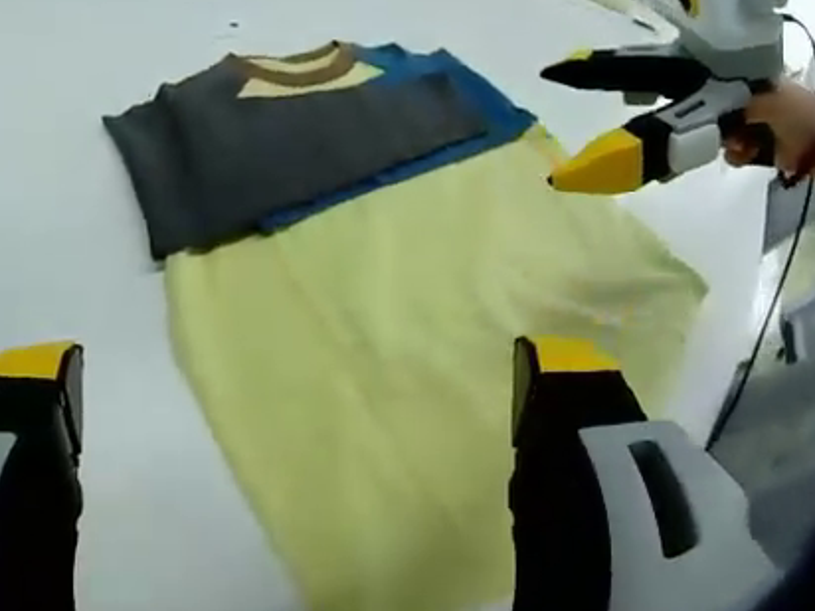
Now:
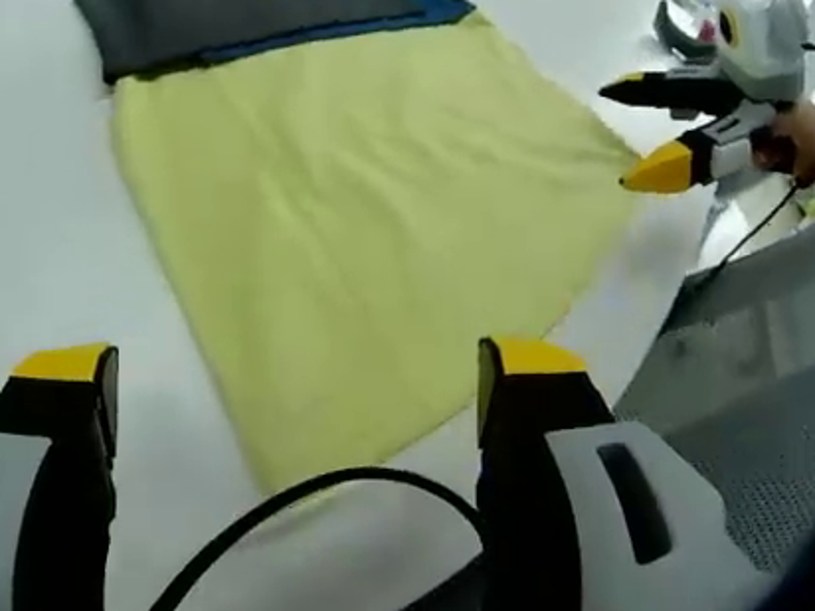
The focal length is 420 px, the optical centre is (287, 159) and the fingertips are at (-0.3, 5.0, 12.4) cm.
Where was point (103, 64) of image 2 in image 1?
[148, 228]
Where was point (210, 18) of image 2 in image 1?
[264, 166]
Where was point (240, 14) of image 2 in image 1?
[296, 158]
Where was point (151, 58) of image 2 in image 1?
[205, 230]
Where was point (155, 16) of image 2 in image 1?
[203, 164]
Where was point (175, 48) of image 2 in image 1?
[231, 214]
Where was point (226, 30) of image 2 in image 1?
[284, 184]
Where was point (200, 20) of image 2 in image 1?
[254, 169]
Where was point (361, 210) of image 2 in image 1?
[433, 404]
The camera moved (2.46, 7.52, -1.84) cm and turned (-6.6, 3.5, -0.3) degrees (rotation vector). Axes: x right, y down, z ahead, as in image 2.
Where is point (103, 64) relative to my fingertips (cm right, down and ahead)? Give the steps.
Match in image 1: (148, 228)
Lens distortion: too large to triangulate
Depth ≈ 24.6 cm
Right of the camera ≈ -11.7 cm
Down from the camera ≈ -6.1 cm
Offset = (right, down, depth) - fingertips = (-11.7, -6.1, 24.6) - (-0.3, 5.0, 12.4) = (-11.4, -11.1, 12.2) cm
If I closed now, would that point be between the fingertips? no
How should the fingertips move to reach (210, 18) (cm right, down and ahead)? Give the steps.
Match in image 1: (264, 166)
Lens distortion: small
Corrected for the turn = (264, 166) rotated by (6.6, -3.5, 0.3) degrees = (238, 117)
Parallax in y = 117 - 18 = 99 px
Pixels from centre = 117 - 159 = -42 px
Depth = (focal length * move down - pixels from centre * move ahead) / parallax = (420 * 7.52 - (-42) * (-1.84)) / 99 = (3158.4 - 77.28) / 99 = 3081.12 / 99 = 31.1 cm
Right of the camera ≈ -6.0 cm
Down from the camera ≈ -11.0 cm
Offset = (right, down, depth) - fingertips = (-6.0, -11.0, 31.1) - (-0.3, 5.0, 12.4) = (-5.7, -16.0, 18.7) cm
If I closed now, would that point be between the fingertips? no
